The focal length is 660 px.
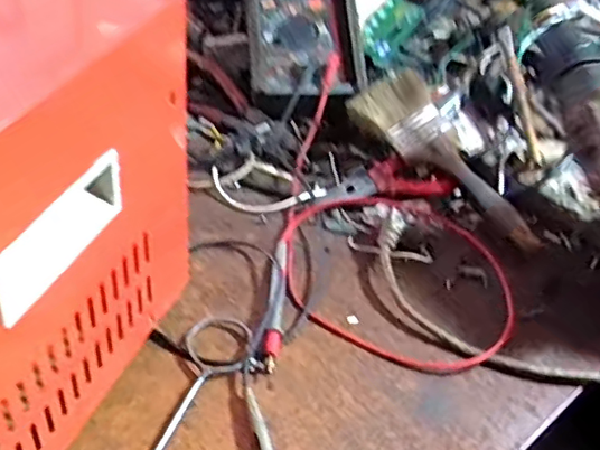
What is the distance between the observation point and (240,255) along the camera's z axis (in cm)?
49.9

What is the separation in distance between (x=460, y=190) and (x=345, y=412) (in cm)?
24.1

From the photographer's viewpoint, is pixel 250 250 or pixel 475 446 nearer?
pixel 475 446

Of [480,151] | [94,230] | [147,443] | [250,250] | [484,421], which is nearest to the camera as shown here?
[94,230]

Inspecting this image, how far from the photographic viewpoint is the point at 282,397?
1.337ft

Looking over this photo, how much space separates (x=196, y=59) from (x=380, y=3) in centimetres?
22.5

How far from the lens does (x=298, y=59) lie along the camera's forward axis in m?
0.62

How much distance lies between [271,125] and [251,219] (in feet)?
0.34

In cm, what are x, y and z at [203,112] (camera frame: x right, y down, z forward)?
(-9.3, -10.7, 63.3)

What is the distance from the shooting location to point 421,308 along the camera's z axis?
18.51 inches

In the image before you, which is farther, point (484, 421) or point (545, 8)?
point (545, 8)

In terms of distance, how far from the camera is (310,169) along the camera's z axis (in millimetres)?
589

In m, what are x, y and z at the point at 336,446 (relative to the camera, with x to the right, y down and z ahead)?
(0.022, 0.132, 0.387)

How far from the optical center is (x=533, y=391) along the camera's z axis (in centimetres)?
43.4

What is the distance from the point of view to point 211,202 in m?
0.55

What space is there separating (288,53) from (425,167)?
17.3cm

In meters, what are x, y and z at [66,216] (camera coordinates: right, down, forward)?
(-0.106, -0.004, 0.298)

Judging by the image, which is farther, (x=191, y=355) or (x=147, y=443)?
(x=191, y=355)

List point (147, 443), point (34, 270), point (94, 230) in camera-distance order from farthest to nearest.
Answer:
point (147, 443), point (94, 230), point (34, 270)

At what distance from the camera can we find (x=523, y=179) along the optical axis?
1.879 ft

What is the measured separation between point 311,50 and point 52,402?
0.42 m

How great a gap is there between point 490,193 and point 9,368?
409mm

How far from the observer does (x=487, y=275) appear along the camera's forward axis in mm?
508
